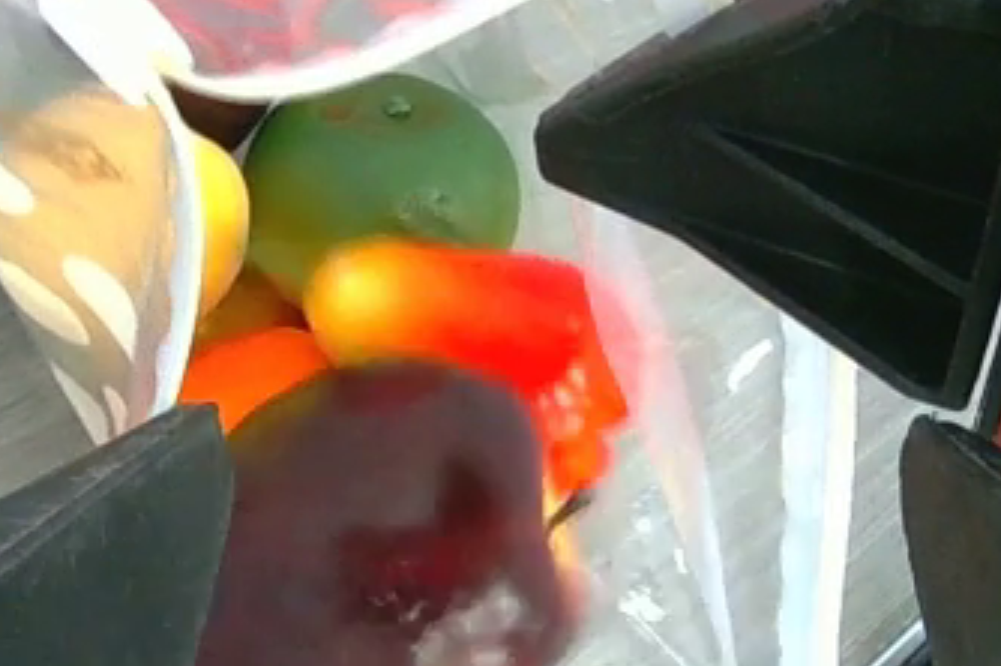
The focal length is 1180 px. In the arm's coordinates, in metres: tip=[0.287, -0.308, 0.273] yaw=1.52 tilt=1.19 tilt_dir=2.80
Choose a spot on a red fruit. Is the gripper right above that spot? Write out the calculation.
Red fruit: at (388, 598)
Where the gripper would land: (305, 469)
Gap right in the picture ≈ 0.010 m
Gap up in the picture ≈ -0.023 m
Picture right, in the arm's axes = (cos(yaw), sin(yaw)) = (cos(1.52), sin(1.52)) = (0.051, 0.999)
Picture up, in the arm's axes = (-sin(yaw), cos(yaw)) = (-0.999, 0.051)
Move = gap right * picture right + gap up * picture up = 0.010 * (0.051, 0.999) + (-0.023) * (-0.999, 0.051) = (0.023, 0.009) m
New position = tip + move = (0.287, -0.308) + (0.023, 0.009) = (0.310, -0.299) m
Distance to move = sqrt(0.023^2 + 0.009^2) = 0.025 m
Lined up (within 0.02 m)? 0.025 >= 0.02, so no
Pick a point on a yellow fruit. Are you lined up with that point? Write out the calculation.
Yellow fruit: at (223, 184)
Where the gripper would land: (305, 469)
Gap right in the picture ≈ -0.001 m
Gap up in the picture ≈ 0.069 m
Picture right, in the arm's axes = (cos(yaw), sin(yaw)) = (cos(1.52), sin(1.52)) = (0.051, 0.999)
Picture up, in the arm's axes = (-sin(yaw), cos(yaw)) = (-0.999, 0.051)
Move = gap right * picture right + gap up * picture up = -0.001 * (0.051, 0.999) + 0.069 * (-0.999, 0.051) = (-0.069, 0.003) m
New position = tip + move = (0.287, -0.308) + (-0.069, 0.003) = (0.218, -0.305) m
Distance to move = sqrt((-0.069)^2 + 0.003^2) = 0.069 m
Lined up (within 0.02 m)? 0.069 >= 0.02, so no
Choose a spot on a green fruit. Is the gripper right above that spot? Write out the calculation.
Green fruit: at (388, 154)
Where the gripper would land: (305, 469)
Gap right in the picture ≈ 0.043 m
Gap up in the picture ≈ 0.085 m
Picture right, in the arm's axes = (cos(yaw), sin(yaw)) = (cos(1.52), sin(1.52)) = (0.051, 0.999)
Picture up, in the arm's axes = (-sin(yaw), cos(yaw)) = (-0.999, 0.051)
Move = gap right * picture right + gap up * picture up = 0.043 * (0.051, 0.999) + 0.085 * (-0.999, 0.051) = (-0.083, 0.047) m
New position = tip + move = (0.287, -0.308) + (-0.083, 0.047) = (0.204, -0.261) m
Distance to move = sqrt((-0.083)^2 + 0.047^2) = 0.095 m
Lined up (within 0.02 m)? 0.095 >= 0.02, so no
